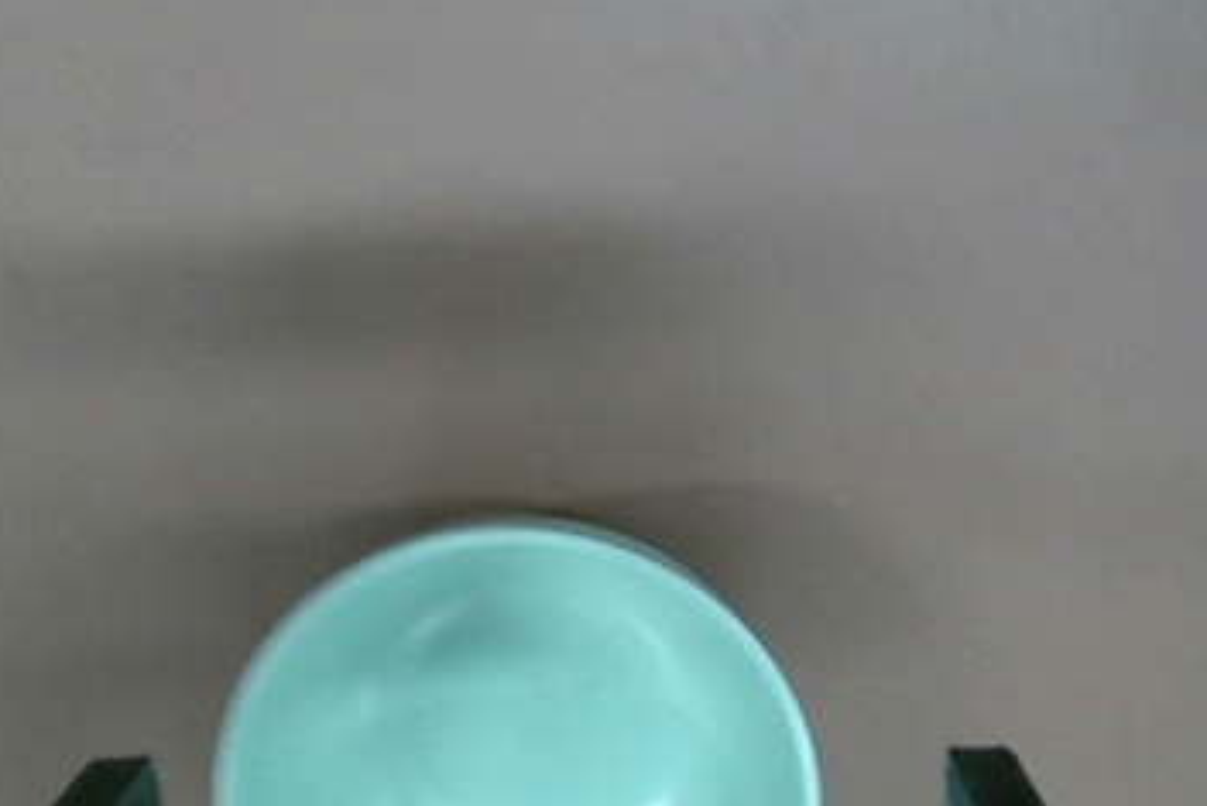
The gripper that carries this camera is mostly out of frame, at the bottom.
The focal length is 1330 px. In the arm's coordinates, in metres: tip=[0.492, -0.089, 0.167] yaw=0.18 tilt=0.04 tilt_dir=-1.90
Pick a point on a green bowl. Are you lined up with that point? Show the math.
Green bowl: pixel (516, 766)
Going straight down, the gripper lands at: (605, 432)
Offset right in the image ≈ -0.024 m
Offset up in the image ≈ -0.087 m
Image right, in the arm's axes = (cos(yaw), sin(yaw)) = (cos(0.18), sin(0.18)) = (0.984, 0.179)
Image up, in the arm's axes = (-sin(yaw), cos(yaw)) = (-0.179, 0.984)
Move = offset right × image right + offset up × image up = -0.024 × (0.984, 0.179) + (-0.087) × (-0.179, 0.984) = (-0.008, -0.090) m
New position = tip + move = (0.492, -0.089) + (-0.008, -0.090) = (0.484, -0.179) m
Distance to move = √((-0.008)² + (-0.090)²) = 0.090 m
Lined up (within 0.02 m)? 0.090 ≥ 0.02, so no
